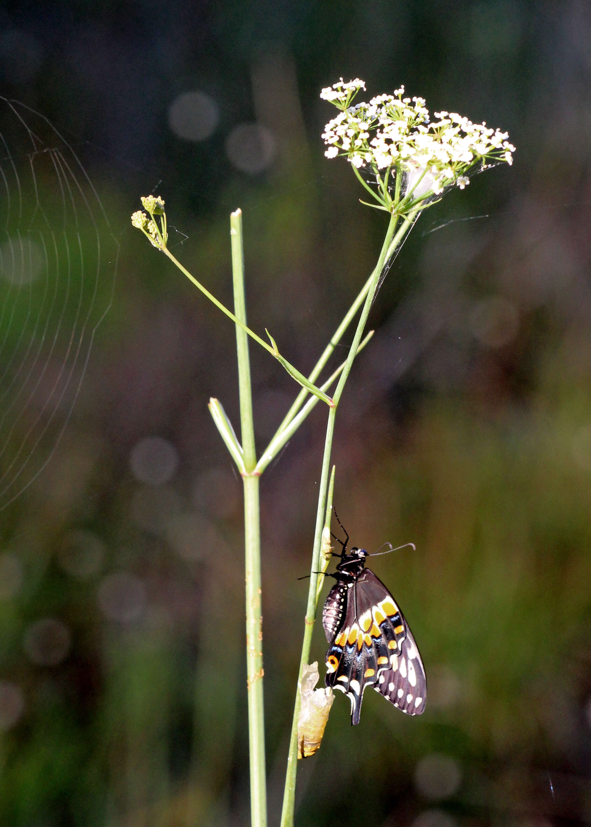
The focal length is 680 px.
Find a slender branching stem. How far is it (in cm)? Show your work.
Location: (251, 333)
Edges: (160, 247), (331, 406)
Apparent size = √((331 - 160)² + (406 - 247)²) = 233 px
Physical size ≈ 6.7 cm
Distance from the camera = focal length · physical size / apparent size = 680 · 6.7 / 233 = 19.6 cm
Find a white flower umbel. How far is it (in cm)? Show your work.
Location: (408, 146)
Edges: (325, 127), (510, 162)
Apparent size = √((510 - 325)² + (162 - 127)²) = 188 px
Physical size ≈ 5.8 cm
Distance from the camera = focal length · physical size / apparent size = 680 · 5.8 / 188 = 21.0 cm
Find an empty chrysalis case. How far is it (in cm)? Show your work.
Location: (312, 712)
Edges: (308, 757), (316, 661)
Apparent size = √((316 - 308)² + (757 - 661)²) = 96 px
Physical size ≈ 2.7 cm
Distance from the camera = focal length · physical size / apparent size = 680 · 2.7 / 96 = 19.1 cm
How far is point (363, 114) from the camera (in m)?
0.217
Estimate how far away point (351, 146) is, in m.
0.214
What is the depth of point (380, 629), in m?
0.292
